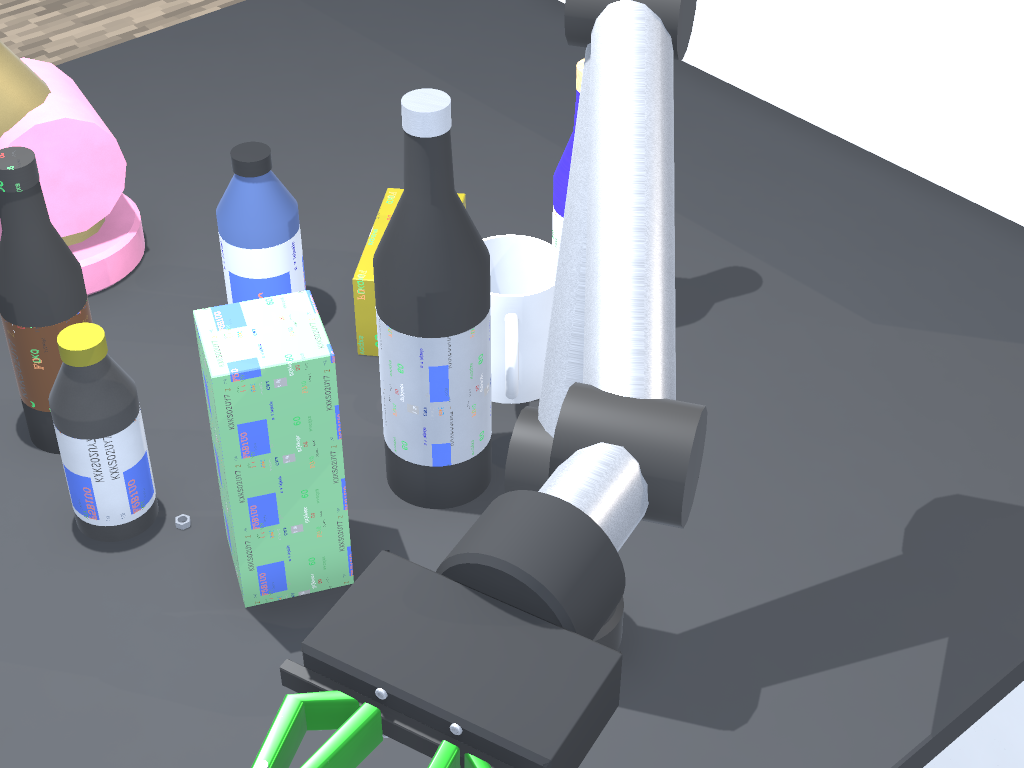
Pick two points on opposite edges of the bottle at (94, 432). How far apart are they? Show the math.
Real span ~ 5.5 cm
Opposite edges: (58, 441), (142, 422)
Span in pixels = sqrt((142 - 58)**2 + (441 - 422)**2) = 86 px
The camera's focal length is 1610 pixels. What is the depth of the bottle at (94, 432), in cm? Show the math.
Distance from the camera = focal length * real span / span in pixels = 1610 * 5.5 / 86 = 103.0 cm
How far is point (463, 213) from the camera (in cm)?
101.6
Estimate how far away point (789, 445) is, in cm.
118.3
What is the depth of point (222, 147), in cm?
151.8
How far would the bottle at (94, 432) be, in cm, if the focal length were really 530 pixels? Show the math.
Distance from the camera = focal length * real span / span in pixels = 530 * 5.5 / 86 = 33.9 cm
